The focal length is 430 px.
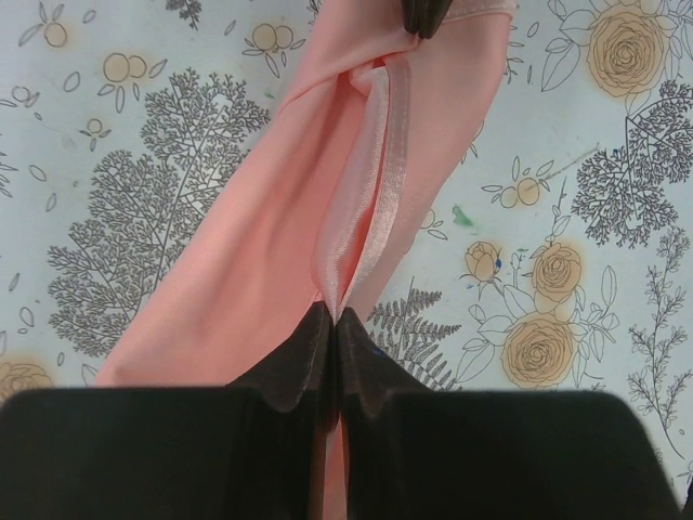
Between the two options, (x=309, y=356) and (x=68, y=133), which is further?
(x=68, y=133)

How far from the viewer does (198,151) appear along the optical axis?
0.575 ft

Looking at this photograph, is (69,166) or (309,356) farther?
(69,166)

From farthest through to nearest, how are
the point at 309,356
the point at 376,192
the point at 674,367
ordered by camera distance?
the point at 674,367
the point at 376,192
the point at 309,356

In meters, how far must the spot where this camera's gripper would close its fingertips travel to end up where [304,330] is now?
0.036

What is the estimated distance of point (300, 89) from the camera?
0.539 ft

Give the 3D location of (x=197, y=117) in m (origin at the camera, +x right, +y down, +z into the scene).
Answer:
(-0.058, -0.060, 0.173)

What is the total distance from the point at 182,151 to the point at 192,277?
53 mm

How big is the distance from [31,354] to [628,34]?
301mm

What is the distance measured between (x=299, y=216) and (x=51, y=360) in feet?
0.404

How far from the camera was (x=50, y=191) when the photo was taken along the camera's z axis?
0.170 meters

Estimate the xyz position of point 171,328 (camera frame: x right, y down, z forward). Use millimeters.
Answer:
(-65, 25, 165)

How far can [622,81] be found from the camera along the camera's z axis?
196mm

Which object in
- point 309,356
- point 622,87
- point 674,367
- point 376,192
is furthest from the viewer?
point 674,367

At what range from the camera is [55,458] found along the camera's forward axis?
3.0 cm

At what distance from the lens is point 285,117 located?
0.167 m

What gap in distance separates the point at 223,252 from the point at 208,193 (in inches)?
1.18

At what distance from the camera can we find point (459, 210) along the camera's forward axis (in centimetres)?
19.5

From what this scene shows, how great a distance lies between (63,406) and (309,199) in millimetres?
145

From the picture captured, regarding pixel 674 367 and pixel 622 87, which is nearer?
pixel 622 87

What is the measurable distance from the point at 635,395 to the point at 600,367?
28 mm

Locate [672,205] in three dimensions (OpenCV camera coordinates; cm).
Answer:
(16.8, -2.9, 21.0)

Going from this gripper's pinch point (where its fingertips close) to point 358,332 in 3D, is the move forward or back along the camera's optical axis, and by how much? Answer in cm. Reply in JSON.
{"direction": "back", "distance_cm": 3.4}

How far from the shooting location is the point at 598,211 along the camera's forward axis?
0.671 feet

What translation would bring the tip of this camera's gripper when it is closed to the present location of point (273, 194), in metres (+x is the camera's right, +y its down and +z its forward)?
(-0.024, -0.045, 0.017)

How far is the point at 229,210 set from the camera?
6.59 inches

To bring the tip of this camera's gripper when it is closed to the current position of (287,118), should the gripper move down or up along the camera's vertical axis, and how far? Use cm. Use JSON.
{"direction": "up", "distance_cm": 7.4}
